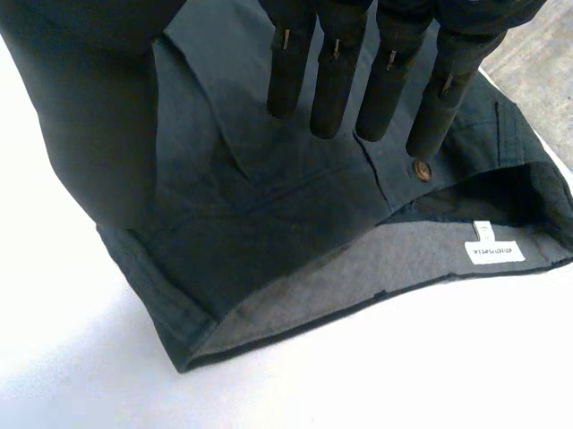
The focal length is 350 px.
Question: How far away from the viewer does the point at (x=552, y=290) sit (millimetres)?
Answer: Its depth is about 276 mm.

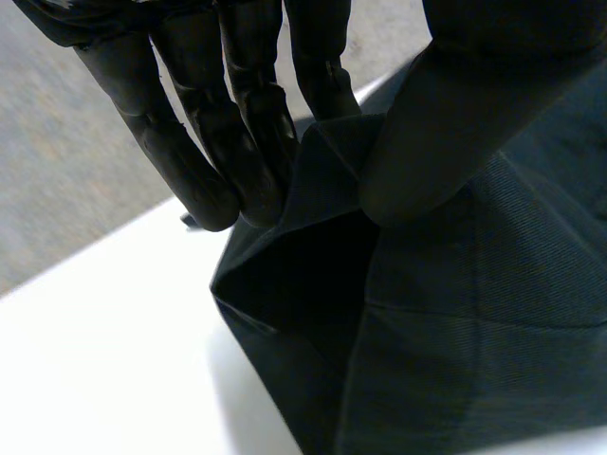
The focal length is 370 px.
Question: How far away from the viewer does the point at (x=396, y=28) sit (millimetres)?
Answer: Its depth is about 708 mm.

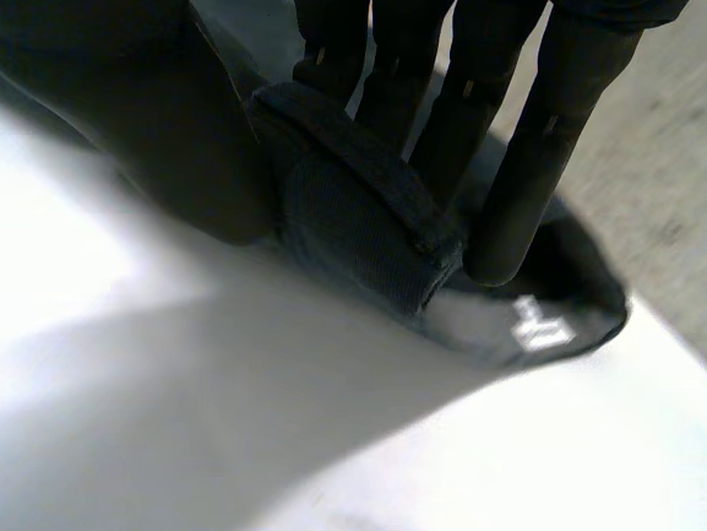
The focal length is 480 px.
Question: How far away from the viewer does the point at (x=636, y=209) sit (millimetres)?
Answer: Its depth is about 547 mm.

